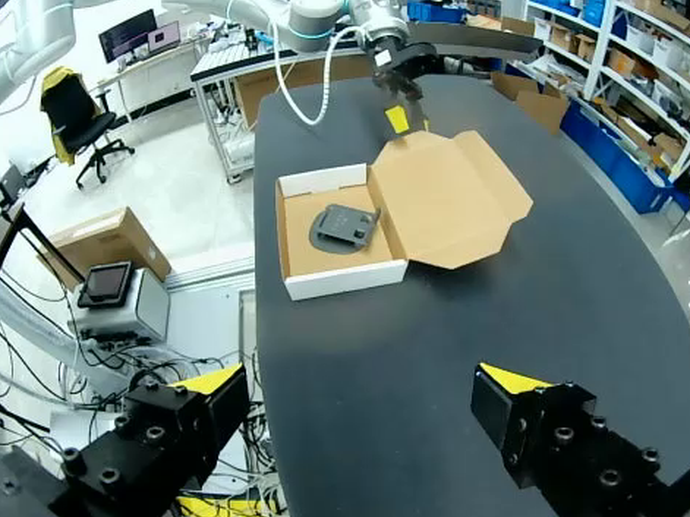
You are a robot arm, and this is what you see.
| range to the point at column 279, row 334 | 0.3 m |
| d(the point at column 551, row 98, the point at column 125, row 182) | 3.3 m |
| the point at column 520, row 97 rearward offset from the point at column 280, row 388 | 1.3 m |
